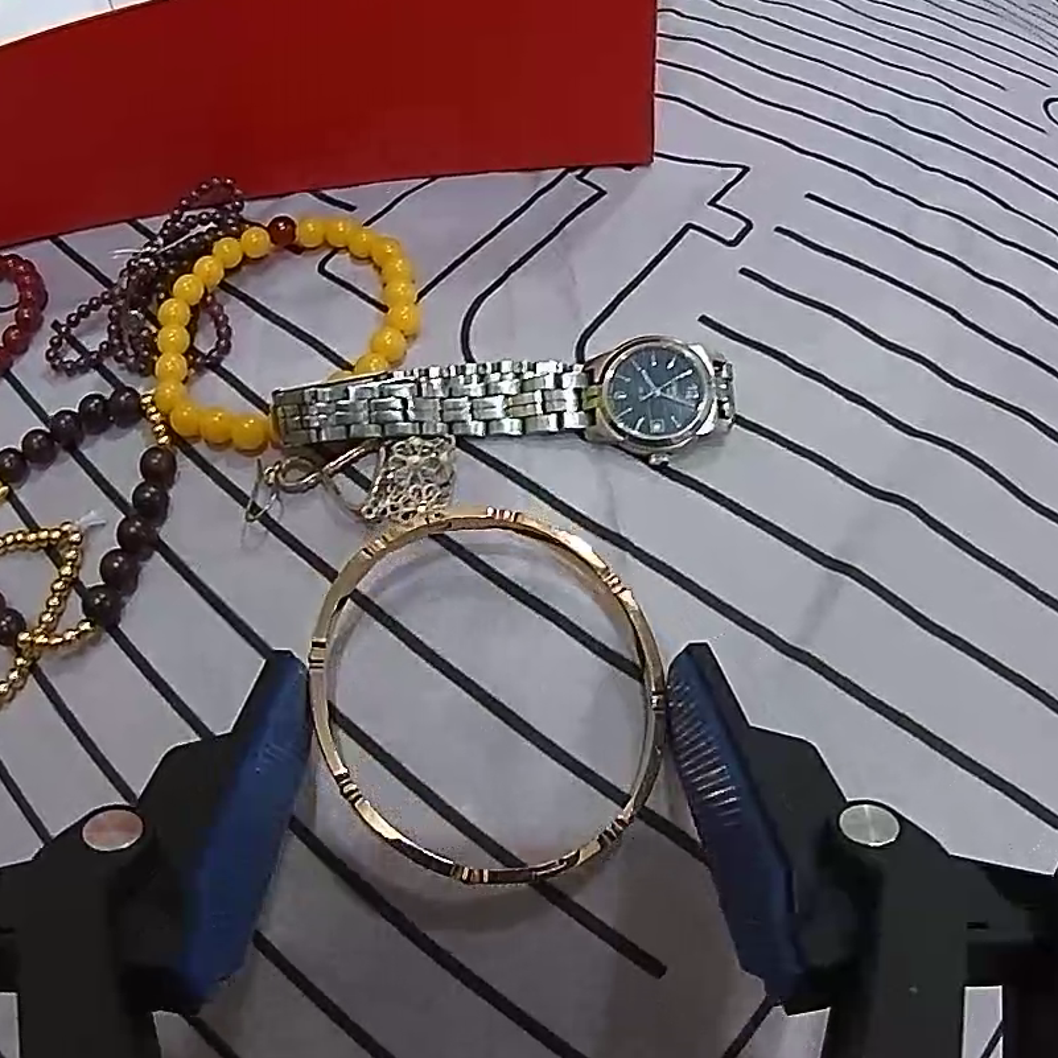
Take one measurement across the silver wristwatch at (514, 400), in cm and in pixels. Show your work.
True size ≈ 9.0 cm
Opposite edges: (272, 400), (733, 400)
Apparent size = 733 - 272 = 461 px
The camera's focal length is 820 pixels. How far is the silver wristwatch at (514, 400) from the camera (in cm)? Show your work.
Depth = focal length · true size / apparent size = 820 · 9.0 / 461 = 16.0 cm
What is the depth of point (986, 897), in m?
0.06
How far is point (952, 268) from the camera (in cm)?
17.5
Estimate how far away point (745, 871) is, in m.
0.07
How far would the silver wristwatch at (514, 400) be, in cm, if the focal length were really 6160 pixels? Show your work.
Depth = focal length · true size / apparent size = 6160 · 9.0 / 461 = 120.3 cm
